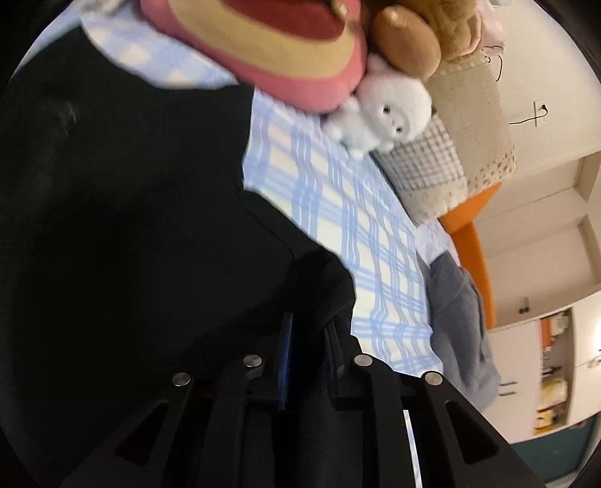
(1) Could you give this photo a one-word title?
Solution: Bedroom
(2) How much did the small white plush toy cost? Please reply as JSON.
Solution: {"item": "small white plush toy", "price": null, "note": "The price can't be told from the photo."}
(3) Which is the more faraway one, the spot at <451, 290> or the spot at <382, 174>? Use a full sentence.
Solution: In this photo, of the spot at <451, 290> and the spot at <382, 174>, the more distant one is the spot at <382, 174>.
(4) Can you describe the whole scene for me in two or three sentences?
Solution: A black piece of clothing is spread out on a bed with a blue and white checked cover, right in front of a dark gripper. Soft toys and cushions are gathered along the far side of the bed. White cabinets, some with open shelves, stand in the background.
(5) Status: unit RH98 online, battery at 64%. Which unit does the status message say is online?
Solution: Unit RH98
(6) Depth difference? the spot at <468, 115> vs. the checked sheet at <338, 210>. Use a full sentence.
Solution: The spot at <468, 115> is farther from the camera than the checked sheet at <338, 210> by 2 inches.
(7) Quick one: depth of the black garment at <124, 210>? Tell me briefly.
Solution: The black garment at <124, 210> sits 3 inches from the camera.
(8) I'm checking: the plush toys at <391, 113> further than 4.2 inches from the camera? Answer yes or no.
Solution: Yes.
